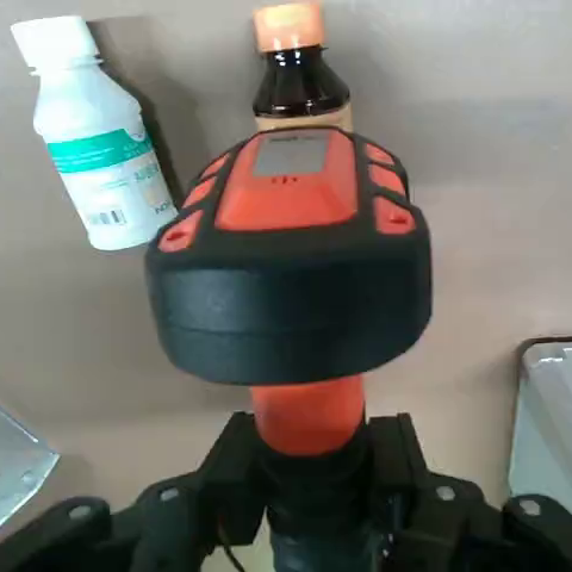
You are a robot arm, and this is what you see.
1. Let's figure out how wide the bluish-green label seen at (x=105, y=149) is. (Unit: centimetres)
1.4 centimetres
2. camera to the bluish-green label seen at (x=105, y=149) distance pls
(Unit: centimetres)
20.3 centimetres
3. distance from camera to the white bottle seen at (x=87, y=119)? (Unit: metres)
0.196 metres
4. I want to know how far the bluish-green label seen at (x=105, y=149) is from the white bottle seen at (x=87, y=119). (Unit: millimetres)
13 millimetres
